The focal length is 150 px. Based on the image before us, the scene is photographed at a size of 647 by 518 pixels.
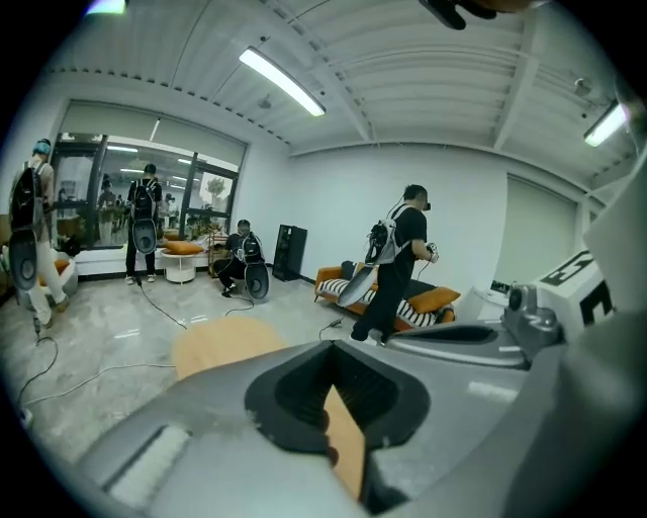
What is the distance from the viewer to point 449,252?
1.634 m

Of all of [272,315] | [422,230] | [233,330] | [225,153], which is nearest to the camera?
[233,330]

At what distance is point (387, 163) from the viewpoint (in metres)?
1.957

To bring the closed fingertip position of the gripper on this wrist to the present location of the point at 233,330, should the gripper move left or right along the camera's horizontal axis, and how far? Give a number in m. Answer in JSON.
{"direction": "left", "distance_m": 0.478}

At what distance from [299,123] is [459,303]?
11.831ft

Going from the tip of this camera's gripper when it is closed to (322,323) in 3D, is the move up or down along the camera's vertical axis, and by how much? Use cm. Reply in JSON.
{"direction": "down", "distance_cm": 60.4}

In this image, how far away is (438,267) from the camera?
1723 millimetres

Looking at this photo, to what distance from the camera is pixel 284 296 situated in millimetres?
2129

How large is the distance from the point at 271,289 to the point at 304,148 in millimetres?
2854

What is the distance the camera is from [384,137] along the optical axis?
1775 millimetres

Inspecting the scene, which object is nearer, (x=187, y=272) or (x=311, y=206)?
(x=187, y=272)

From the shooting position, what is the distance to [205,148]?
1792 mm

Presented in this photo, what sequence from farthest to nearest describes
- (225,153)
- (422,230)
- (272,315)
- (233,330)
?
(225,153), (272,315), (422,230), (233,330)

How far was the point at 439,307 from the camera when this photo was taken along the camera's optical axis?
134.5cm

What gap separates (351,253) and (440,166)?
1.825 metres

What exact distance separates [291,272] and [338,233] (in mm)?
1147

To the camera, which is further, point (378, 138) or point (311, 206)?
point (311, 206)

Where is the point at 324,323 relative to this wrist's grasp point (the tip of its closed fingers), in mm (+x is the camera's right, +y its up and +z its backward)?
(-41, -605, -1552)

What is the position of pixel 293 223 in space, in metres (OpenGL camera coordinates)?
(-0.682, 0.863, -3.028)

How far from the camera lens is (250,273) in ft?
5.663

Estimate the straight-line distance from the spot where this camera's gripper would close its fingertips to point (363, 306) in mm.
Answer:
1658

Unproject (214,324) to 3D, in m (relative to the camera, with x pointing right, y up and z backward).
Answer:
(-0.580, -0.307, -0.657)

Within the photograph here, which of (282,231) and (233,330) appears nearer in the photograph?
(233,330)

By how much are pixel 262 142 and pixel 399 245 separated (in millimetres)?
3102

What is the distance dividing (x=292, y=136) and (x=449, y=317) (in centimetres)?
370.9

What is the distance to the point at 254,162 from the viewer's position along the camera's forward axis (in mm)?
2397

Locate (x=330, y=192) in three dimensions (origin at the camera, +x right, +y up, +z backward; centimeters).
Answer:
(5.5, 127.4, -253.0)
